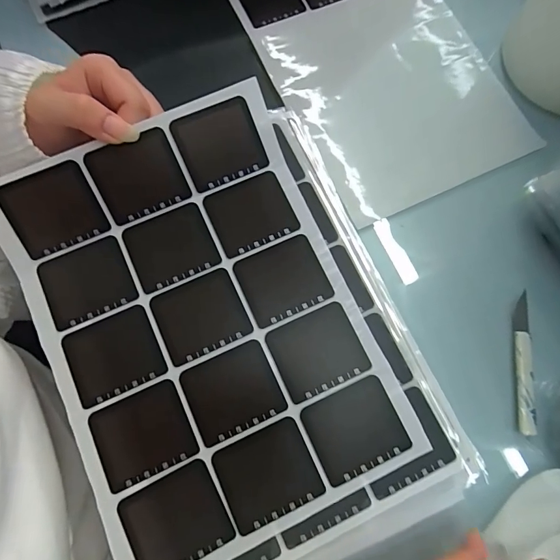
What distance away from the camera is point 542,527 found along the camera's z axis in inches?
9.92

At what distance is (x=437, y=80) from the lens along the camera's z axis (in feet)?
1.35

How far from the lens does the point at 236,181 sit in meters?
0.28

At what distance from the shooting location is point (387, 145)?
520 millimetres

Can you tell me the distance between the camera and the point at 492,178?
33.3 centimetres

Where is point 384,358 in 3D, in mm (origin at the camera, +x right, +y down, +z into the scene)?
(67, 51, 248)

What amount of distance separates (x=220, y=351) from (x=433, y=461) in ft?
0.48

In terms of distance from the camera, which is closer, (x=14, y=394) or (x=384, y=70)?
(x=14, y=394)

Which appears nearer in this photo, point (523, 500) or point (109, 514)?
point (109, 514)

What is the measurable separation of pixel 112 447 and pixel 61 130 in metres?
0.20

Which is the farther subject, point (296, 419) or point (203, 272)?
point (203, 272)

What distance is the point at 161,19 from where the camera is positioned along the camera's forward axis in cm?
41.3

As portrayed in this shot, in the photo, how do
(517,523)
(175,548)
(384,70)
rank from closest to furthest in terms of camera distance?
1. (175,548)
2. (517,523)
3. (384,70)

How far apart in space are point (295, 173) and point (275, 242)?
0.06 meters

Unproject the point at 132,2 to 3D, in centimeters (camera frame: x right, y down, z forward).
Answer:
(-14.2, -26.7, 39.1)

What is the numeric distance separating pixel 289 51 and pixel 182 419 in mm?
359

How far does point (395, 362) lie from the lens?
249mm

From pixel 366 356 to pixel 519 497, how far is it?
0.496 feet

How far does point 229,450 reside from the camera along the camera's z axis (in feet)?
0.77

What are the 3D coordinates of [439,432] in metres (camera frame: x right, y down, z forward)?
(0.099, 0.095, 0.236)

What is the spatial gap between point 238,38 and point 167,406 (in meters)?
0.39

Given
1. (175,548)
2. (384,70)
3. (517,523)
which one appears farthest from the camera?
(384,70)

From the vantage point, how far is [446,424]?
239 mm
